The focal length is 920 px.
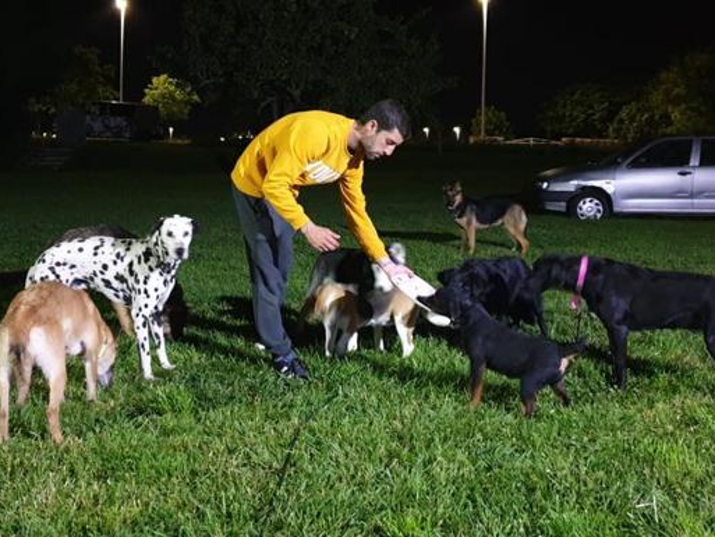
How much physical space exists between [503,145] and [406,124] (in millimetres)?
51698

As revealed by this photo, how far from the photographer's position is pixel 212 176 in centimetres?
3283

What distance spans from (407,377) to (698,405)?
6.12 ft

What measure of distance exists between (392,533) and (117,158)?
3919 centimetres

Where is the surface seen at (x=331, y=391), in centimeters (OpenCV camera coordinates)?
(-17, 78, 586)

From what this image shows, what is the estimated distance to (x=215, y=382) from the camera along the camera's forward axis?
6055 millimetres

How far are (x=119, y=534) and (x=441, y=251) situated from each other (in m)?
9.63

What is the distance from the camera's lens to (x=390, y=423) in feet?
16.9

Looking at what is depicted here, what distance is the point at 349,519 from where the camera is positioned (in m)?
3.90

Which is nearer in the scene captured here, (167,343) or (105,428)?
(105,428)

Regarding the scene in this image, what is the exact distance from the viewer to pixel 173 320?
7.38 meters

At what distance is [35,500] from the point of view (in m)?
4.05

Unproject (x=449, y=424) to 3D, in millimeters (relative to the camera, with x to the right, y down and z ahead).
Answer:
(514, 872, 5137)

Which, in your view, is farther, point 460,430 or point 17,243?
point 17,243

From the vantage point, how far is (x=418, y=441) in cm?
486

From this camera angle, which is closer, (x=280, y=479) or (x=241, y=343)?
(x=280, y=479)

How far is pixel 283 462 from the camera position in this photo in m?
4.56

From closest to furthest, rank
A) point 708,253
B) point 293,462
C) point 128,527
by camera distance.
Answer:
point 128,527 → point 293,462 → point 708,253

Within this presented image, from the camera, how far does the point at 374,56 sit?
3884 centimetres

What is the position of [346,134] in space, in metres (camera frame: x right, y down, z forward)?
(-0.07, -0.85, 5.83)

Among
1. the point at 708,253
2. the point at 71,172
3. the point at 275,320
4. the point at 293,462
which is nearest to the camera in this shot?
the point at 293,462

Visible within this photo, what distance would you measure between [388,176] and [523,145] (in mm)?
24053

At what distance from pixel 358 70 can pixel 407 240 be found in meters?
24.5
